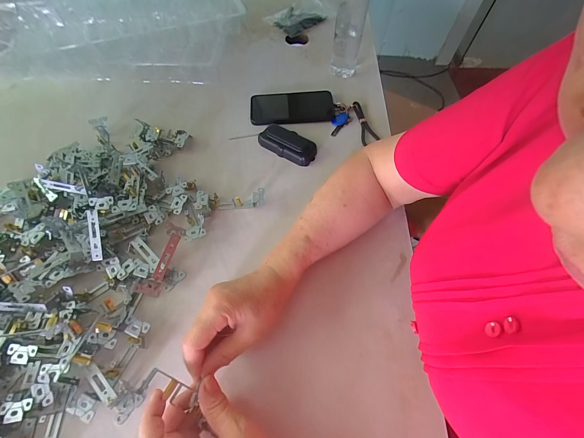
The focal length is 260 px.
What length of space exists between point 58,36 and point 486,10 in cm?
215.2

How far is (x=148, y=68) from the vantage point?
18.19 inches

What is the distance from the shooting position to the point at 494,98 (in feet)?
0.787

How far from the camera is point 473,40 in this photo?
1.715 metres

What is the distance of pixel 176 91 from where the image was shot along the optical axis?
1.554ft

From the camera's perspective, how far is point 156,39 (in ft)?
1.469

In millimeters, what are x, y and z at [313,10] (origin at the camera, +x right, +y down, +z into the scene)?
(57, -567, 709)

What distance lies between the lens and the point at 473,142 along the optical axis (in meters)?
0.257

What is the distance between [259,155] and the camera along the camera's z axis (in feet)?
1.581

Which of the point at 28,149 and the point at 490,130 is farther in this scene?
the point at 28,149

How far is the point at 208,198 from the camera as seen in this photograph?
411 millimetres

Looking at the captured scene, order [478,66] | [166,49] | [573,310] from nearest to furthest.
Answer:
[573,310] → [166,49] → [478,66]

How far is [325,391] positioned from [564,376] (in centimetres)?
22.0

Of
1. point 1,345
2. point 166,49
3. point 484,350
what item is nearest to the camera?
point 484,350

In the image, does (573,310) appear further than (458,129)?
No

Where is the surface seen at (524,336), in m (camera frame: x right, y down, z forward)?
(0.168, 0.085, 0.188)

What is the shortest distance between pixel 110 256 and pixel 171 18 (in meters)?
0.402

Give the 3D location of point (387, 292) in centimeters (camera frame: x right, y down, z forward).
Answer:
(13.2, 10.1, 36.1)

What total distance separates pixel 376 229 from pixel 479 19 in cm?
199.8

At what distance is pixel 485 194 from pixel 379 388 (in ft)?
0.802

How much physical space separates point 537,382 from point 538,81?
0.216 meters

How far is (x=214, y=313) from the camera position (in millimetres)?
268

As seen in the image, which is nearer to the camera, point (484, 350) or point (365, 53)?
point (484, 350)
